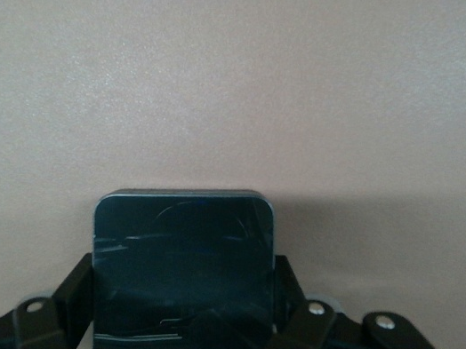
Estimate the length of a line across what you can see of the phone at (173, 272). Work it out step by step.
Actual size ~ 6.8 cm
Edge pixels: (94, 272), (273, 272)
Size in the image = 273 - 94 = 179 px
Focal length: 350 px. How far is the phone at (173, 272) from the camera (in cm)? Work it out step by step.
Depth = focal length * actual size / size in the image = 350 * 6.8 / 179 = 13.3 cm
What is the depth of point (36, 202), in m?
0.15
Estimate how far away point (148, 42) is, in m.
0.15
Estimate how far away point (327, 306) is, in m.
0.11
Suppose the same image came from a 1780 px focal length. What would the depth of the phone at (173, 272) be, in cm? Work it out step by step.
Depth = focal length * actual size / size in the image = 1780 * 6.8 / 179 = 67.6 cm
